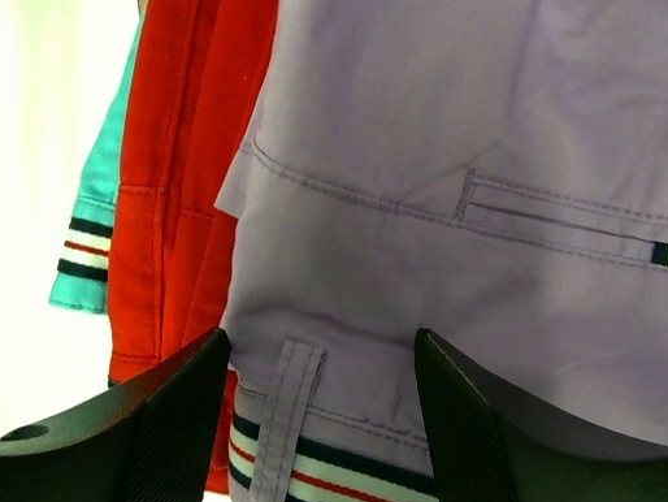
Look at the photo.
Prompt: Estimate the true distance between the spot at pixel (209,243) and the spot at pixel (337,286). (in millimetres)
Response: The spot at pixel (209,243) and the spot at pixel (337,286) sit about 46 mm from each other.

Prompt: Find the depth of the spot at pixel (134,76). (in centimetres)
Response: From where the picture was taken, the spot at pixel (134,76) is about 16.0 cm away.

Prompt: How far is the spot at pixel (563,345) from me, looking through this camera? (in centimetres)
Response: The spot at pixel (563,345) has a depth from the camera of 13.0 cm.

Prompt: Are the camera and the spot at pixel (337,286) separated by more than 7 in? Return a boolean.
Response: false

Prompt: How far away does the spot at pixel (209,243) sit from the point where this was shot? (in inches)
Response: Seen from the camera, the spot at pixel (209,243) lies at a depth of 6.3 in.

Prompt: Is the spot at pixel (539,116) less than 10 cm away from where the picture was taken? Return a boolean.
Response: false

